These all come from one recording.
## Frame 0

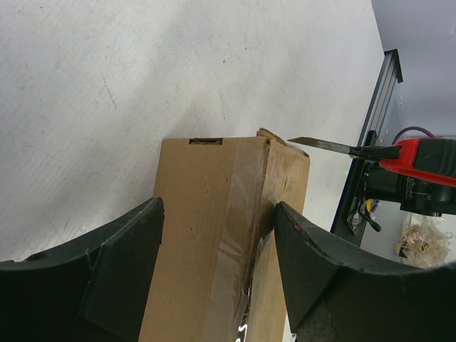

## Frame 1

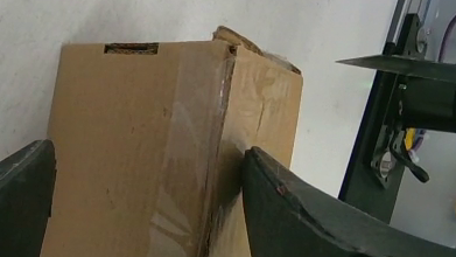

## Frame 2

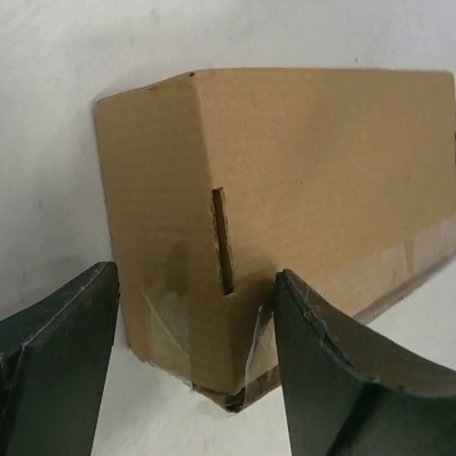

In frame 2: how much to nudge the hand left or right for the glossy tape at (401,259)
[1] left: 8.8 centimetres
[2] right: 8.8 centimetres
2
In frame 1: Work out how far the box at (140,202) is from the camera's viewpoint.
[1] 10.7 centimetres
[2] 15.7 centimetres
2
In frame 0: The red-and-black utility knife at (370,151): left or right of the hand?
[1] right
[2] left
1
